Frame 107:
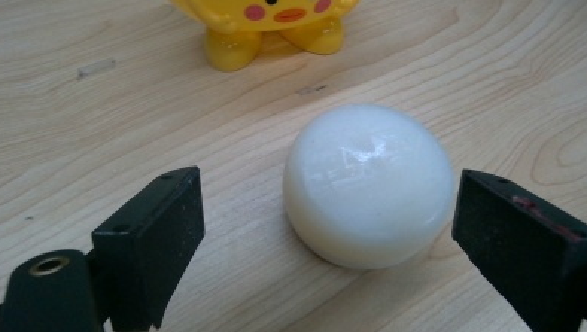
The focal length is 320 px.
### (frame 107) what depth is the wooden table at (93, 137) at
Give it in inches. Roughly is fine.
6

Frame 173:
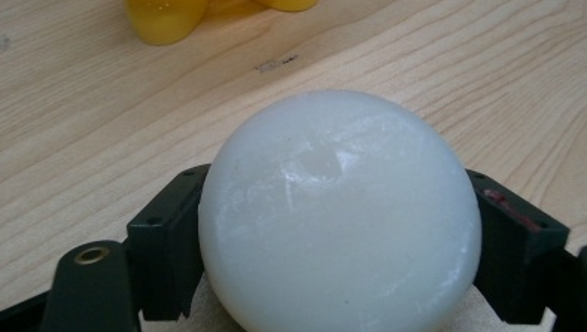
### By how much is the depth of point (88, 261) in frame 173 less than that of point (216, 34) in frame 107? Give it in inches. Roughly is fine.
5

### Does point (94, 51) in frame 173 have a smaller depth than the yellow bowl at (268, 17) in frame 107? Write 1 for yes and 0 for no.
1

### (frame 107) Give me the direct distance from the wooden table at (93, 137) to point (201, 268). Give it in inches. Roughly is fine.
4

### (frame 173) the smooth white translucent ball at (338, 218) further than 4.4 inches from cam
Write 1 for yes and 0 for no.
0

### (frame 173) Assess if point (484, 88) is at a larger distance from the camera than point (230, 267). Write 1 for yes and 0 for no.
1

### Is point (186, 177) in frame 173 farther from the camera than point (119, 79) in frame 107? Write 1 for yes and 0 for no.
0

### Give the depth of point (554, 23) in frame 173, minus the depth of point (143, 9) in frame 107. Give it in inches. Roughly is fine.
-3

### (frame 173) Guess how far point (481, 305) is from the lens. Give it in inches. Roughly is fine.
4

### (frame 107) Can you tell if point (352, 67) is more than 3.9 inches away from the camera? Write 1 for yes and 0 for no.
1

